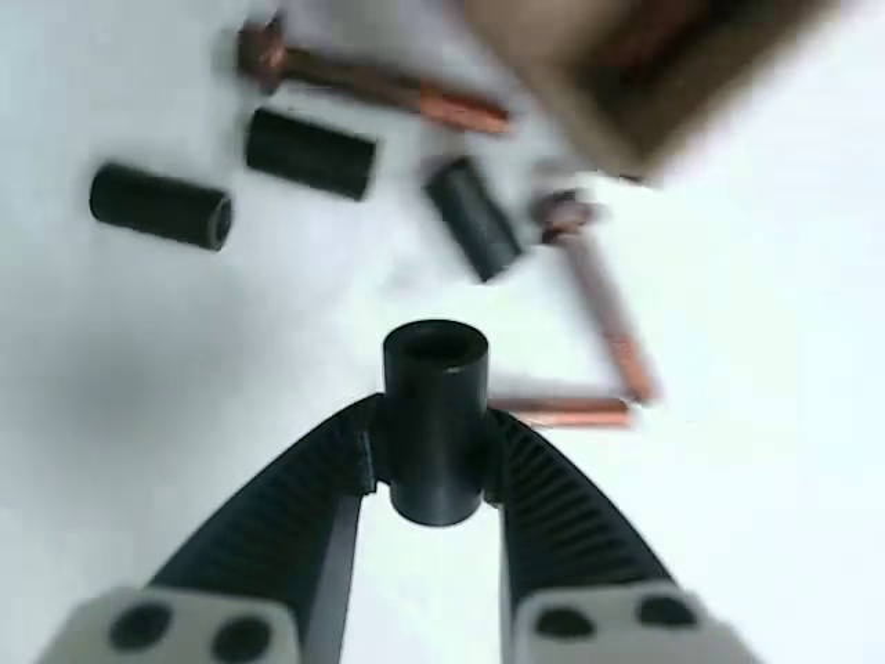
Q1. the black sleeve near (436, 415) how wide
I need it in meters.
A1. approx. 0.024 meters

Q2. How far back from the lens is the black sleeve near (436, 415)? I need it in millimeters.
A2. approx. 120 millimeters

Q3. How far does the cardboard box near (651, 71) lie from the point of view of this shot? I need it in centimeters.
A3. approx. 16.1 centimeters

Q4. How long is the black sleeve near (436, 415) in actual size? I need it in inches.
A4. approx. 1.7 inches

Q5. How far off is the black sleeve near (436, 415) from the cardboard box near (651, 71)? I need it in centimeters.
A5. approx. 10.7 centimeters

